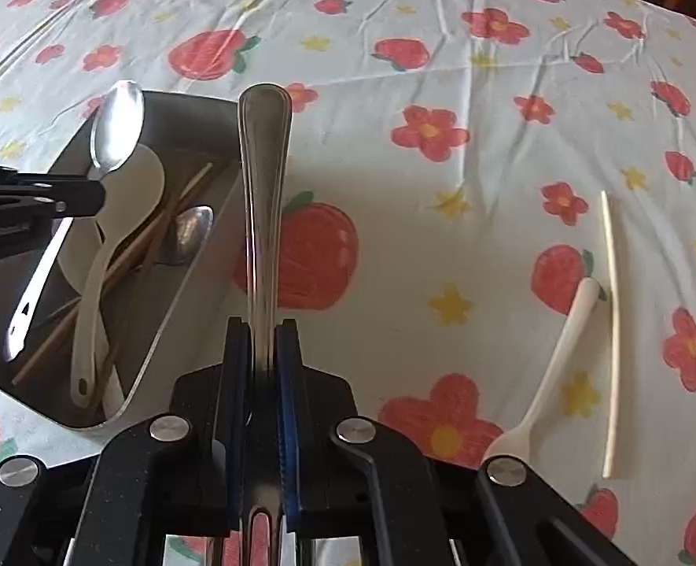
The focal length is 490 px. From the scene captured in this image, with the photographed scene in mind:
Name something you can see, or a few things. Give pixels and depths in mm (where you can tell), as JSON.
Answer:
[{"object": "white plastic fork", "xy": [554, 361], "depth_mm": 257}, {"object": "white chopstick", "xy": [615, 330], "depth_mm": 264}, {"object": "metal fork", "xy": [263, 173]}]

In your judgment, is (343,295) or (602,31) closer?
(343,295)

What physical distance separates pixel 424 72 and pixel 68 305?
322 mm

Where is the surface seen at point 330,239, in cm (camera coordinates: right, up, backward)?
(-1.0, 2.6, -29.3)

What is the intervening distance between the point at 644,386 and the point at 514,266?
0.374 feet

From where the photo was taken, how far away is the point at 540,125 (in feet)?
1.138

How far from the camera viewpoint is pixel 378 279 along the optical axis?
0.281 m

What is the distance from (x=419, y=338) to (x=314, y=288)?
2.60 inches

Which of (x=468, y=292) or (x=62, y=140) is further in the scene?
(x=62, y=140)

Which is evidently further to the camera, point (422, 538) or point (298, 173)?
point (298, 173)

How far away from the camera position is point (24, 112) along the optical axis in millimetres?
352

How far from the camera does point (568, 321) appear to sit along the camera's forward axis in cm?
26.7

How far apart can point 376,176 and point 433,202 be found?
0.042 metres

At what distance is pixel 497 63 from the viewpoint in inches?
15.08

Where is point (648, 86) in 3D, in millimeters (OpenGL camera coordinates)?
(306, 174, -383)

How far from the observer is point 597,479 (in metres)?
0.224

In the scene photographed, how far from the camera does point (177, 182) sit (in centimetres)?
30.9

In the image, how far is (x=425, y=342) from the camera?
0.263 meters
